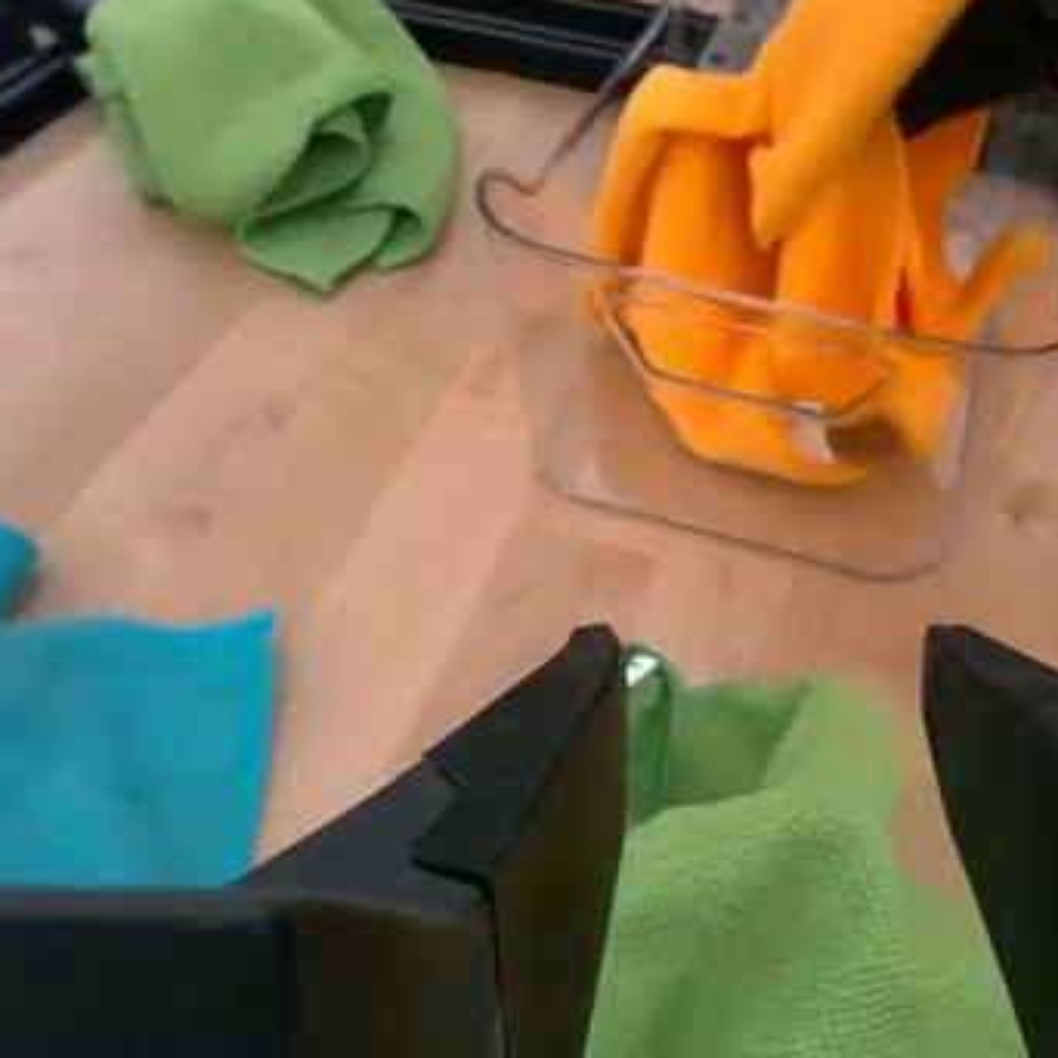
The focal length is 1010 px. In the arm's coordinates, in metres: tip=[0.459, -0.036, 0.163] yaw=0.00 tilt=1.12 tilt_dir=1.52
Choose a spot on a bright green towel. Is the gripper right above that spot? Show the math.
Bright green towel: at (808, 870)
Where the gripper would land: (686, 966)
Gap right in the image ≈ 0.020 m
Gap up in the image ≈ 0.013 m
Image right, in the arm's axes = (cos(yaw), sin(yaw)) = (cos(0.00), sin(0.00)) = (1.000, 0.000)
Image up, in the arm's axes = (-sin(yaw), cos(yaw)) = (0.000, 1.000)
Move = gap right × image right + gap up × image up = 0.020 × (1.000, 0.000) + 0.013 × (0.000, 1.000) = (0.020, 0.013) m
Goal = tip + move = (0.459, -0.036) + (0.020, 0.013) = (0.479, -0.023) m
Length of the move = √(0.020² + 0.013²) = 0.024 m
Lined up (within 0.02 m)? 0.024 ≥ 0.02, so no
